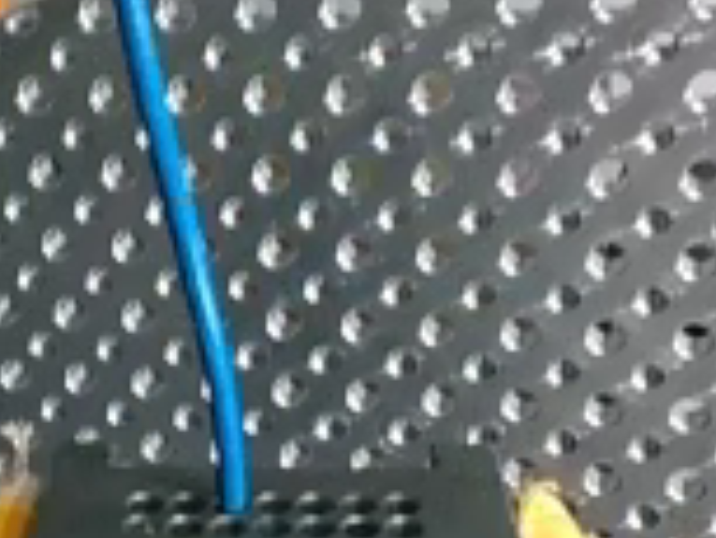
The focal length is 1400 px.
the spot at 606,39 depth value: 315 millimeters
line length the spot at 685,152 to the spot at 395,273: 74 millimeters
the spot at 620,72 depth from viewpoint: 317 millimeters
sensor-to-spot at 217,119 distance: 341 millimeters
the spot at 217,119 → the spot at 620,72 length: 94 millimeters
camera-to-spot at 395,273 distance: 348 millimeters
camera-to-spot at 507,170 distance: 333 millimeters
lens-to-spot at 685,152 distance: 321 millimeters
